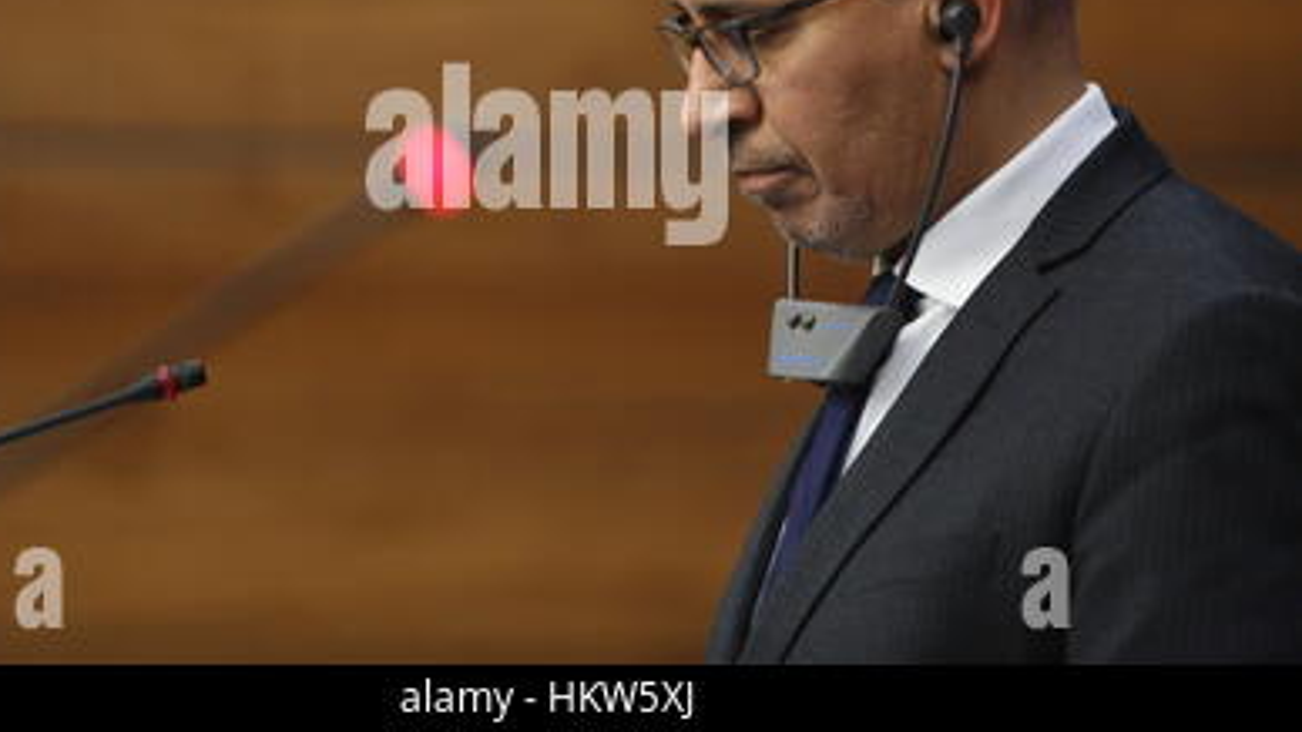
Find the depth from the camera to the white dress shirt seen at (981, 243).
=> 130.1 centimetres
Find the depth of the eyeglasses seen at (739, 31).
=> 130.7 centimetres
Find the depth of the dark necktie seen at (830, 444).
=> 132.4 centimetres
